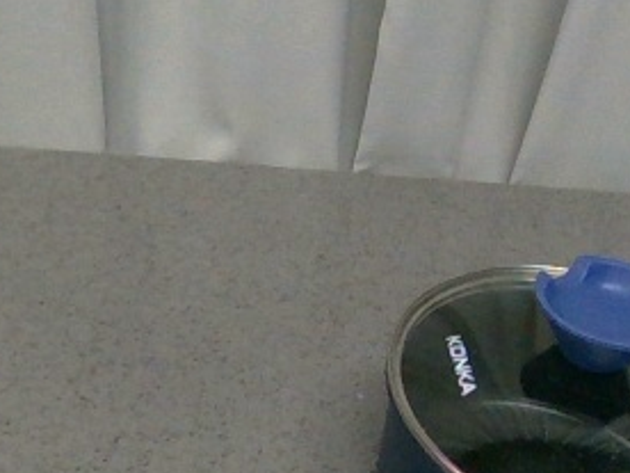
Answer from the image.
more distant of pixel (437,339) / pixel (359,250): pixel (359,250)
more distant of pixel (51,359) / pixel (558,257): pixel (558,257)
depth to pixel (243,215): 66 cm
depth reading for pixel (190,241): 63 cm
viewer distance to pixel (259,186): 70 cm
